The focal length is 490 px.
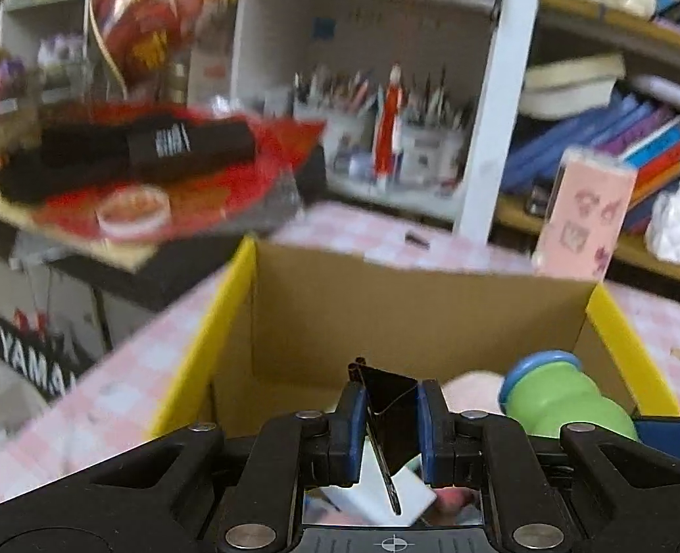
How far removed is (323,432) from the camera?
0.102 metres

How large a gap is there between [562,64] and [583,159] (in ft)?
0.626

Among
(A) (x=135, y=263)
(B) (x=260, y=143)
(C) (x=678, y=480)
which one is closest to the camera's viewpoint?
(C) (x=678, y=480)

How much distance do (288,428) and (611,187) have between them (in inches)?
17.53

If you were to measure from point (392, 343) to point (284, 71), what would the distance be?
2.124 feet

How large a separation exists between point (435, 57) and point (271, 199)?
0.461 metres

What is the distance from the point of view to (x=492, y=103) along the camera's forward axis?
53.6cm

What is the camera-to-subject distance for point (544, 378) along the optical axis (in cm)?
18.8

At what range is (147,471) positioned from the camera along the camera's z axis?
81 mm

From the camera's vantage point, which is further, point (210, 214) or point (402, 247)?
point (402, 247)

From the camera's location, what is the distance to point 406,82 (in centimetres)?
83.4

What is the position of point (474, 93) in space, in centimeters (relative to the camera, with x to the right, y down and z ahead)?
(22.9, -32.1, 79.4)

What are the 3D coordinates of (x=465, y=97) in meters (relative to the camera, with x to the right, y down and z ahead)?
(0.213, -0.313, 0.798)

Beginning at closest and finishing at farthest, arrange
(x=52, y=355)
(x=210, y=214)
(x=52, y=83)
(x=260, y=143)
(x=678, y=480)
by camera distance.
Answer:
(x=678, y=480), (x=210, y=214), (x=260, y=143), (x=52, y=83), (x=52, y=355)

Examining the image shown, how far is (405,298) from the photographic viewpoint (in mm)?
313

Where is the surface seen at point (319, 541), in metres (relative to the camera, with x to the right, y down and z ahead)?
(-0.004, 0.036, 0.060)

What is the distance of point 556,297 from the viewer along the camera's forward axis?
30.5 centimetres

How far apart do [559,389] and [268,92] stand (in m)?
0.740

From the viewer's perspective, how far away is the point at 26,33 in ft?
3.059

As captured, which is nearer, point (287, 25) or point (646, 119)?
point (646, 119)

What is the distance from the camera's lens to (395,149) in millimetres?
689

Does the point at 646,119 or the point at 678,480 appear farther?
the point at 646,119

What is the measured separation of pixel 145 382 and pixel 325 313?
0.494 feet
